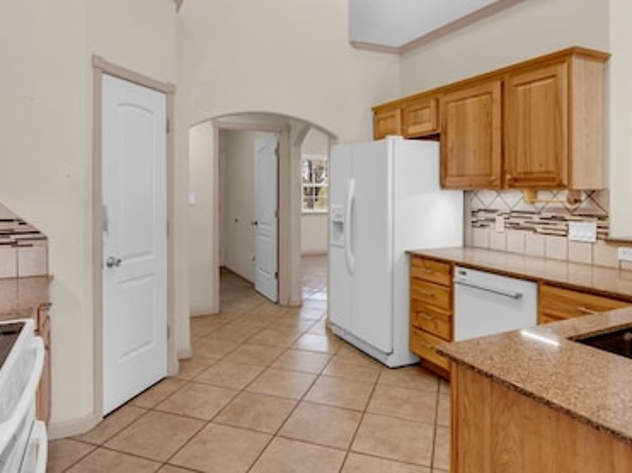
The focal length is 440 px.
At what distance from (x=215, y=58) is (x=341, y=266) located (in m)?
2.15

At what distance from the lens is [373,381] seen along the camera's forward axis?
3365mm

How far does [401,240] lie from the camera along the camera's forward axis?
11.5 feet

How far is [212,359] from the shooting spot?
12.2 feet

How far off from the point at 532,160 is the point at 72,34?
2.93 meters

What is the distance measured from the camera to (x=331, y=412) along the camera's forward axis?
292cm

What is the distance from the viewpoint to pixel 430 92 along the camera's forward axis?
142 inches

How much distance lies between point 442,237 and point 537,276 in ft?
3.71

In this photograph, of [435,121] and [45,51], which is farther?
[435,121]

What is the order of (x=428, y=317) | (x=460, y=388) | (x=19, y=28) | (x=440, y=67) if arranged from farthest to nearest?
(x=440, y=67) > (x=428, y=317) > (x=19, y=28) > (x=460, y=388)

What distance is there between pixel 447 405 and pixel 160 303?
205 cm

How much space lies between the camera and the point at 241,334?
14.2 feet

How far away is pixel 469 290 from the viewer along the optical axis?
3.06 m

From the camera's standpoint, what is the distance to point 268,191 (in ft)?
18.0

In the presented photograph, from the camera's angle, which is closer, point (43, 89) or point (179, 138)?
point (43, 89)

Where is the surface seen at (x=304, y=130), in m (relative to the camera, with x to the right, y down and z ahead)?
(-0.14, -1.24, 4.94)

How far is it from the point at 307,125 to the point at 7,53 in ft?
9.31

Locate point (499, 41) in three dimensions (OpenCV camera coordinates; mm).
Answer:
(1498, -1607, 3496)

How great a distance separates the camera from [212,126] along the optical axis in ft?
15.8

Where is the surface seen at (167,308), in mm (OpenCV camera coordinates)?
(-1092, 508, 3292)

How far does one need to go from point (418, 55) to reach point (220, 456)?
378 centimetres

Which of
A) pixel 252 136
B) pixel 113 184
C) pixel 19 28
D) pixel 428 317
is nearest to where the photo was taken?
pixel 19 28

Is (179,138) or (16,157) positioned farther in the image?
(179,138)
